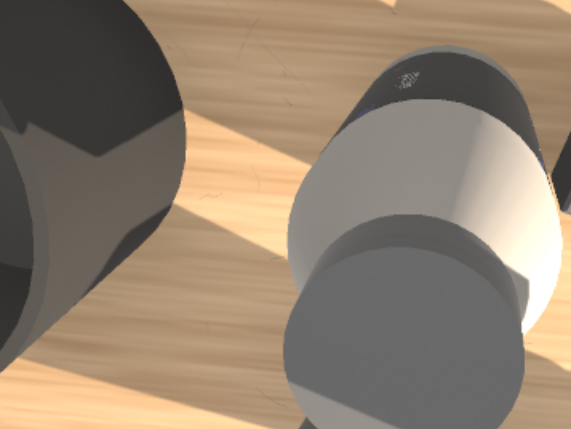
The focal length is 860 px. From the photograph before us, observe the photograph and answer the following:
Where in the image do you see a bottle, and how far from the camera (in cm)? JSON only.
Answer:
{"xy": [413, 279], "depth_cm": 10.0}

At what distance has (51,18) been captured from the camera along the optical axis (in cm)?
19.5

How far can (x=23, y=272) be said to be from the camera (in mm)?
257

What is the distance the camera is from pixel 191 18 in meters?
0.232

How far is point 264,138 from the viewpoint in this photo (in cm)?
23.7

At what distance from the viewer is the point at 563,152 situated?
21.6 cm

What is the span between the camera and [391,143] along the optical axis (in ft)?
0.425

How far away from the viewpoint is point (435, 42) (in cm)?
22.0

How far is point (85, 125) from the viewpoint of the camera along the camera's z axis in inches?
7.28
